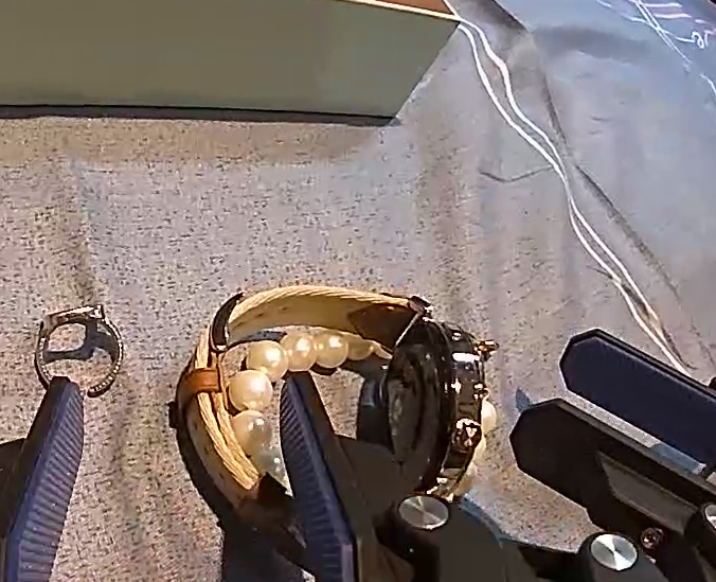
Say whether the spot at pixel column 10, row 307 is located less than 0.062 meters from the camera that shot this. no
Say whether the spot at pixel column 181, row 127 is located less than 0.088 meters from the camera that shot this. no
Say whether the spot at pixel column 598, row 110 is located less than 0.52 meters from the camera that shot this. yes
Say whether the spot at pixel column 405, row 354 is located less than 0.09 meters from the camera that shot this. no
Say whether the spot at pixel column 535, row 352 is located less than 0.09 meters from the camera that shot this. no
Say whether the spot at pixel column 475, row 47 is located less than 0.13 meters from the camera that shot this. no
